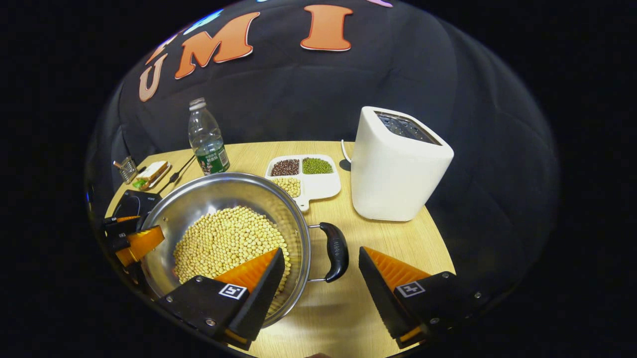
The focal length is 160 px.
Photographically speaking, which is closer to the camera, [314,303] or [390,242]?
[314,303]

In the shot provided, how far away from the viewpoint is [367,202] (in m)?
0.23

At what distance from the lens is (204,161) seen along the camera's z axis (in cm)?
22.1

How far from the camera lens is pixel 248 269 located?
0.10m

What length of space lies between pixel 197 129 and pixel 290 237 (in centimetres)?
23.9

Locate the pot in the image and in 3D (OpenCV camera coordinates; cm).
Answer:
(227,233), at (-13.3, 6.7, 21.6)

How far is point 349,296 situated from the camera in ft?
0.54

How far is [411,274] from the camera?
0.08m

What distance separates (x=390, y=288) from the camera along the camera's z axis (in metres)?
0.07

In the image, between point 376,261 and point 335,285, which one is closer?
point 376,261

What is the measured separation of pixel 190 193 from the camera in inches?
8.23

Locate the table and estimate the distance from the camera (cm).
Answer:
[397,238], 22.9 cm

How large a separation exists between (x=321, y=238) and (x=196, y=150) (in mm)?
257

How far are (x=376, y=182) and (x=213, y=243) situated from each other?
0.25 m

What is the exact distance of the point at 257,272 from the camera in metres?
0.10

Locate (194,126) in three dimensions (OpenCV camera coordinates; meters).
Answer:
(-0.193, -0.125, 0.188)

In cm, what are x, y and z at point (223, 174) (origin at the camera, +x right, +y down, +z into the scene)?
(-14.1, -3.6, 22.3)

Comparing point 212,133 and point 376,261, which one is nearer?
point 376,261

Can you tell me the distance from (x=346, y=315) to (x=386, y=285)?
124 millimetres
